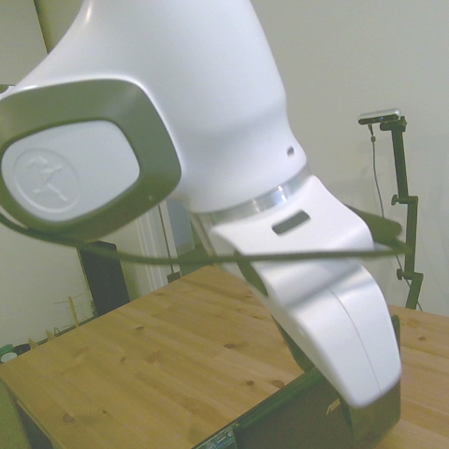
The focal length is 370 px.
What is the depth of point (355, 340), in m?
0.19
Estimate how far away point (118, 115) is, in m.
0.17
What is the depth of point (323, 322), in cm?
18.2
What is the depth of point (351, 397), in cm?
19.1
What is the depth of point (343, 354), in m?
0.18
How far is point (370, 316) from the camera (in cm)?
18.8
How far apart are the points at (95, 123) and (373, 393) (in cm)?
19.8
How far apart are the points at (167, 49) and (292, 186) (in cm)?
9.6
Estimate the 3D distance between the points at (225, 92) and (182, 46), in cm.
2.8
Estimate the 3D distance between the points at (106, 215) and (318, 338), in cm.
12.7
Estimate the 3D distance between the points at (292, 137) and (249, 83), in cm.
4.6
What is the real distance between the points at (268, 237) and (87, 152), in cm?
10.0
